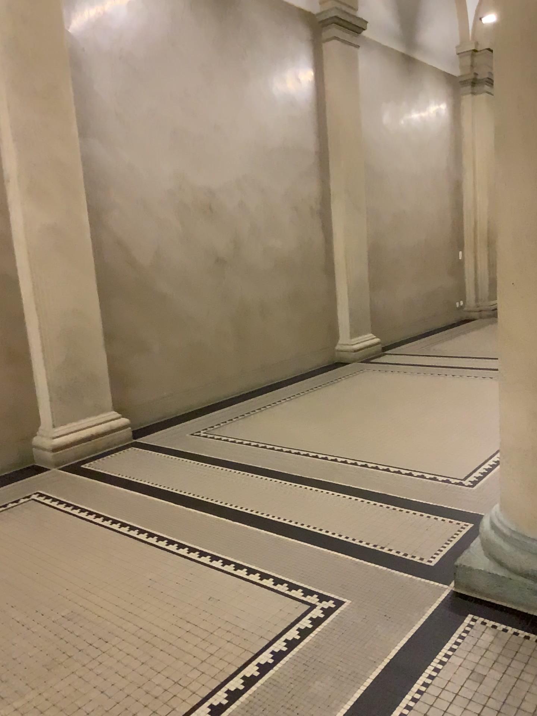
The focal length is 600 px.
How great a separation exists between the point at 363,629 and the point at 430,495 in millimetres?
1316

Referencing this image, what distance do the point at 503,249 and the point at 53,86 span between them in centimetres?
362

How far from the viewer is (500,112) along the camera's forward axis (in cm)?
219

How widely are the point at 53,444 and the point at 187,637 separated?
8.36 ft

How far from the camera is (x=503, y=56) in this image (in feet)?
7.11

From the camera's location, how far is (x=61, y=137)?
4.44 meters

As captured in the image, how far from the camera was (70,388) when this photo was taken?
462cm

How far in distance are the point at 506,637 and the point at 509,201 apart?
1591 millimetres

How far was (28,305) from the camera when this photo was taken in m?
4.40

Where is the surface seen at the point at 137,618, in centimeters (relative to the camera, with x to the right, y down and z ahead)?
(-53, 110, 244)

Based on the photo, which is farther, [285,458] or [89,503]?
[285,458]

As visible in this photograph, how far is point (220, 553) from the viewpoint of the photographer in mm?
2930

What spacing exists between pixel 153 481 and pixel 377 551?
5.73 feet

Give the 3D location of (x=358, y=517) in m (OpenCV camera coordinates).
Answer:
(0.49, 0.90, 3.22)

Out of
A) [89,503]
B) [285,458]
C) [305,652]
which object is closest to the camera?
[305,652]

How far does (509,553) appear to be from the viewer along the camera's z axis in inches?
93.6

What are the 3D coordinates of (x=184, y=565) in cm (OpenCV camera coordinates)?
(-39, 102, 284)

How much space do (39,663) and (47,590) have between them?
0.54 meters

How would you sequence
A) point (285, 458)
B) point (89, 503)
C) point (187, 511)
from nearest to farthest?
point (187, 511) < point (89, 503) < point (285, 458)

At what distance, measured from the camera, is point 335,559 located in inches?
110

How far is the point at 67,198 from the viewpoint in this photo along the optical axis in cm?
450

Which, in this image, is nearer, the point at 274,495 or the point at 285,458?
the point at 274,495

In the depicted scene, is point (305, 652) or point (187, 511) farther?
point (187, 511)
